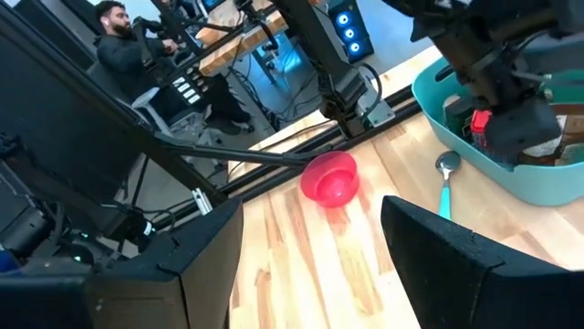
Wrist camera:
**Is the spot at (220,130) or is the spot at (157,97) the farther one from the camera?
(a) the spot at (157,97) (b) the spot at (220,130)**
(b) the spot at (220,130)

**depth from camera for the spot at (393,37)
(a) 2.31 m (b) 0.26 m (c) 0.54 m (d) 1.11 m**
(a) 2.31 m

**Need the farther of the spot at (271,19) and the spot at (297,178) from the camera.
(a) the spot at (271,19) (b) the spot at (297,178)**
(a) the spot at (271,19)

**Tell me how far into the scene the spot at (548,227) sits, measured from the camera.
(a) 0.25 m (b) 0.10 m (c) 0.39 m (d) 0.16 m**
(c) 0.39 m

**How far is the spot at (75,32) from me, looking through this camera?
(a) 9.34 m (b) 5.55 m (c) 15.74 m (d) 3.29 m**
(d) 3.29 m

